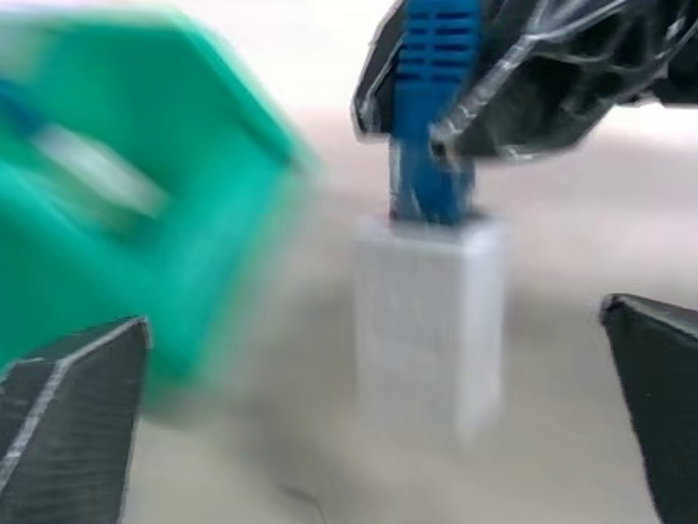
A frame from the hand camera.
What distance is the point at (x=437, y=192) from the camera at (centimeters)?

11.9cm.

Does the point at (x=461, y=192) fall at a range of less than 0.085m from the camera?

No.

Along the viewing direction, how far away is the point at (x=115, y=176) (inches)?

9.8in.

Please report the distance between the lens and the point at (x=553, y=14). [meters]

0.097m.

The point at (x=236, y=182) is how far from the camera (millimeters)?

245mm.

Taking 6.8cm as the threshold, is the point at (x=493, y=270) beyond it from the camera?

Yes.

